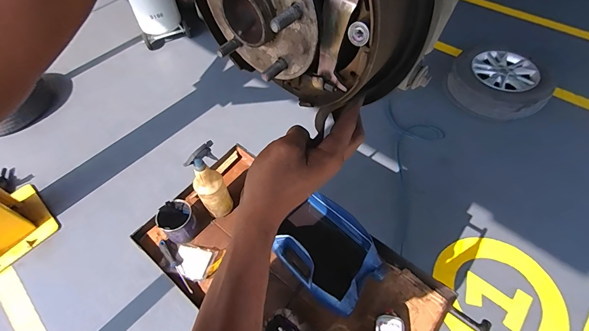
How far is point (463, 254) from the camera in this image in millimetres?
1708

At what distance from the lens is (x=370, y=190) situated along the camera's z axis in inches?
80.24

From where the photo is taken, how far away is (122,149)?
6.962 ft

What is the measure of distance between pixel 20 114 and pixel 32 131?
0.16 metres

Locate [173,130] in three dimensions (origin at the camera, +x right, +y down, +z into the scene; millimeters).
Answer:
(-866, -253, 2247)

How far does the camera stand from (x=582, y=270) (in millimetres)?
1680

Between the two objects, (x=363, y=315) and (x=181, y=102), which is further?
(x=181, y=102)

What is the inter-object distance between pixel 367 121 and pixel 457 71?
2.722 feet

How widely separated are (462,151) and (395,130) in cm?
42.0

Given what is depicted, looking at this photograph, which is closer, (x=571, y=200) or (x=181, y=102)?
(x=571, y=200)

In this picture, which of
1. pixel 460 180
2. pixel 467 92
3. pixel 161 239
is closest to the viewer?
pixel 161 239

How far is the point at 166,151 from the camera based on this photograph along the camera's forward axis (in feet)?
6.96

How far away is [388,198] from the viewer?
198.2 centimetres

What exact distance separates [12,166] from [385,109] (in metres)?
2.51

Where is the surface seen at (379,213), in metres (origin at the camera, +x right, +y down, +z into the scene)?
(0.513, 0.289, 1.965)

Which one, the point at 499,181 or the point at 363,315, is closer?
the point at 363,315

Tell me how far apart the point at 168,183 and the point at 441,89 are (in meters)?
2.02

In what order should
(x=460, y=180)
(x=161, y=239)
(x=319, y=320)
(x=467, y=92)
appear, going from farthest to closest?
1. (x=467, y=92)
2. (x=460, y=180)
3. (x=161, y=239)
4. (x=319, y=320)

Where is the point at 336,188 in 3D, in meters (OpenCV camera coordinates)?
(0.273, 0.148, 2.115)

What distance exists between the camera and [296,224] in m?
0.98

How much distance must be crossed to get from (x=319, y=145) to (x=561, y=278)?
195.1 cm

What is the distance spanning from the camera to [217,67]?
253.3cm

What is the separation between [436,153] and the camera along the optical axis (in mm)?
2022
